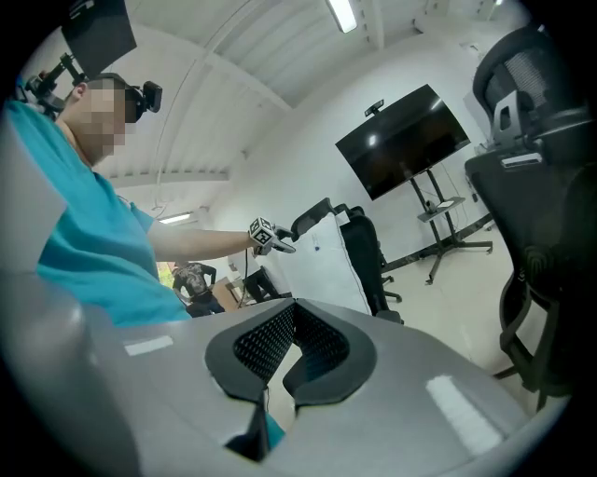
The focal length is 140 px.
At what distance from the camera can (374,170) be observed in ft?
3.88

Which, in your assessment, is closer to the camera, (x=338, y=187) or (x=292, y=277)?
(x=292, y=277)

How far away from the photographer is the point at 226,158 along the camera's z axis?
2.23 meters

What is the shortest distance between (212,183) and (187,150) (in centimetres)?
109.6

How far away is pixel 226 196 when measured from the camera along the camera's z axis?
2807mm

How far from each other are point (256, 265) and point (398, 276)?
2.14 metres

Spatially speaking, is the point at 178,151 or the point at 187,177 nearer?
the point at 178,151

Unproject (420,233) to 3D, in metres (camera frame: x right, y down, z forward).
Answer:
(1.492, -0.015, 1.411)

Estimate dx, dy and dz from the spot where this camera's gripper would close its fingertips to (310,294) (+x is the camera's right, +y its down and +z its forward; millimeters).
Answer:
(55, 196, 447)

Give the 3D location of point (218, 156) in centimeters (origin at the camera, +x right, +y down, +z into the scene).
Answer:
(-138.0, -136.3, 206.1)

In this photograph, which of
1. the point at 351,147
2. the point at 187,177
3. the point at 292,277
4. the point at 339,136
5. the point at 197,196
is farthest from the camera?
the point at 197,196

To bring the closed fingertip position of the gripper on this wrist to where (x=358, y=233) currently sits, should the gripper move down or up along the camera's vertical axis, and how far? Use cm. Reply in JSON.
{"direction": "up", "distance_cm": 5.8}

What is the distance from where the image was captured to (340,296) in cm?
49.3

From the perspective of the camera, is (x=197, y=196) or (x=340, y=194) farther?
(x=197, y=196)

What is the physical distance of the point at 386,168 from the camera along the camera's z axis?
1.12 meters

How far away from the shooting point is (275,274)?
2.71 m

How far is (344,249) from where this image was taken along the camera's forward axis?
0.53 meters

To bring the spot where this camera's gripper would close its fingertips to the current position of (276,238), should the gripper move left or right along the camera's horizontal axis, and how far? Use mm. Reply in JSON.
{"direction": "left", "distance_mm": 79}

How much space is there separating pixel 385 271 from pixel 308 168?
1809mm

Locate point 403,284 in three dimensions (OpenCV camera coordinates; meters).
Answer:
(1.176, 0.562, 1.316)

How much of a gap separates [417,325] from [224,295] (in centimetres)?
347.8

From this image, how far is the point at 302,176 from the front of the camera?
6.370 ft

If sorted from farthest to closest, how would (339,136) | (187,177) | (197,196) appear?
(197,196) > (187,177) > (339,136)

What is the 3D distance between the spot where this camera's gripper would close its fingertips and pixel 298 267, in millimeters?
489

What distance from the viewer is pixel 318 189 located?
1.89 m

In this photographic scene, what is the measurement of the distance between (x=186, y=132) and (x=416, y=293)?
3238 mm

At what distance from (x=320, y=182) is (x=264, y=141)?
1.23 m
